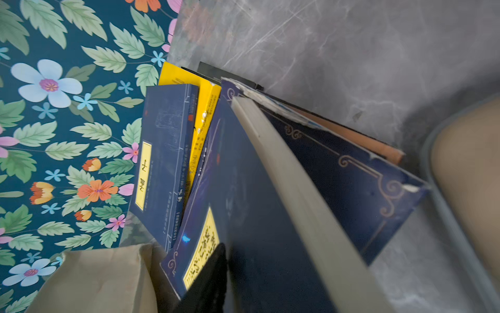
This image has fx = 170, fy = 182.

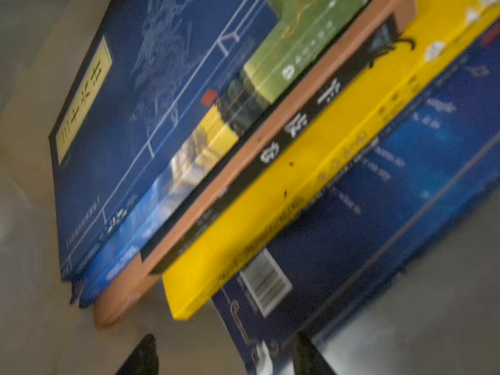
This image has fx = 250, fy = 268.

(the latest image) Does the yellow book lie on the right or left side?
right
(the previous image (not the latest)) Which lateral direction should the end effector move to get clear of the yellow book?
right
